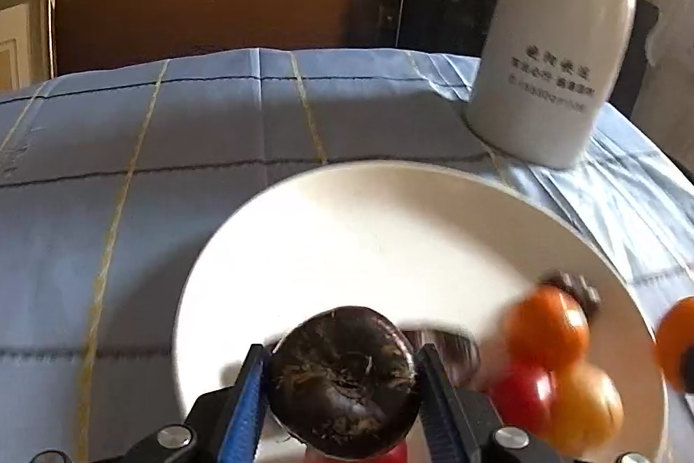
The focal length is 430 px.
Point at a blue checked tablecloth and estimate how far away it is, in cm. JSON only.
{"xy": [19, 245], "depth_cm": 23.9}
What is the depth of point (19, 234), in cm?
24.5
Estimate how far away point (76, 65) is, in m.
0.85
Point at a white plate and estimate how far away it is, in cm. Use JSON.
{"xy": [347, 224], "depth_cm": 27.0}
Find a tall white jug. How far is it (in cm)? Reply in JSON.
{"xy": [553, 48], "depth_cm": 31.5}
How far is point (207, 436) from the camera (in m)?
0.08
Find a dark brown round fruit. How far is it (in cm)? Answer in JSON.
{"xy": [343, 385], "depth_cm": 10.6}
